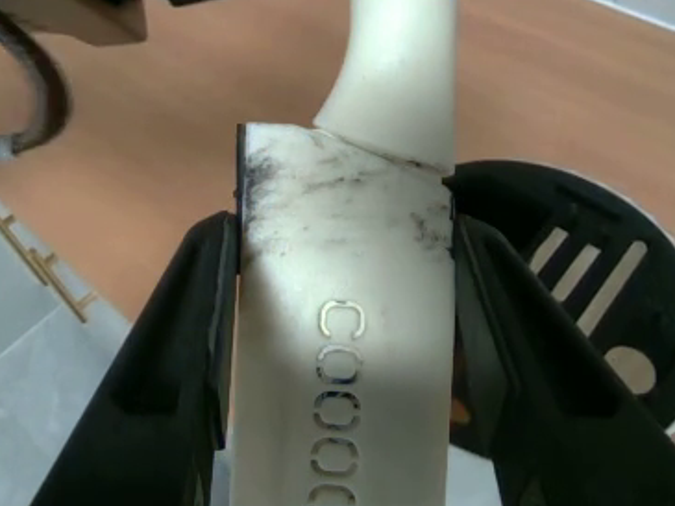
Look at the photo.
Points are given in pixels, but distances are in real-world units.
> Point column 635, row 28 and point column 24, row 479: distance? Tell me briefly.
I'd say 132.3 cm.
> Point column 352, row 296 and point column 614, row 246: distance? Tell me briefly.
I'd say 19.3 cm.
> Point column 311, row 220 and point column 219, row 287: distance? Tell me briefly.
I'd say 3.0 cm.
> Which object, point column 635, row 28 or point column 219, row 287, has more distance to the camera? Tell me briefly.
Point column 635, row 28 is further away.
> Going by depth from the camera, is point column 352, row 296 the nearer one relative to point column 24, row 479?
yes
